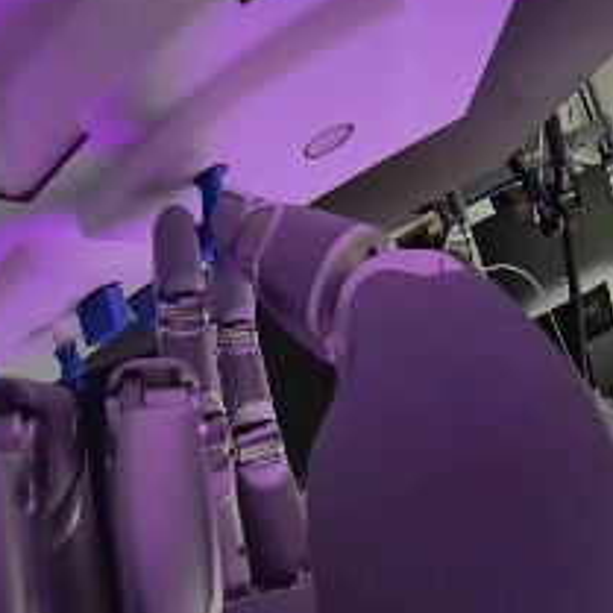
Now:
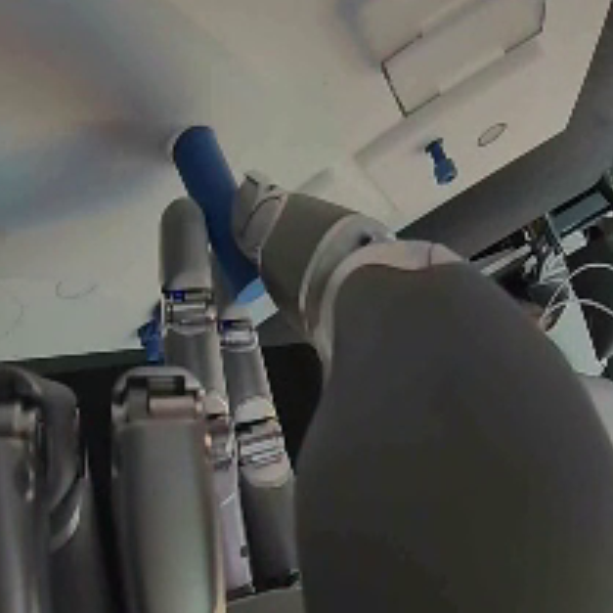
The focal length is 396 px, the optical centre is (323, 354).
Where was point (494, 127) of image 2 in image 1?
[332, 130]
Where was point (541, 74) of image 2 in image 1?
[413, 43]
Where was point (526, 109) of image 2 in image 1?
[393, 98]
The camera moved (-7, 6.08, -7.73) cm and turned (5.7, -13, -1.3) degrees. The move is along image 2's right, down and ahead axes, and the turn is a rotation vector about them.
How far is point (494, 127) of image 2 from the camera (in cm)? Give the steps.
Same point in image 1: (332, 130)
Lens distortion: too large to triangulate
Depth: about 22.0 cm
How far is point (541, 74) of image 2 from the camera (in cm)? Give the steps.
Same point in image 1: (413, 43)
Lens distortion: too large to triangulate
Depth: about 19.0 cm
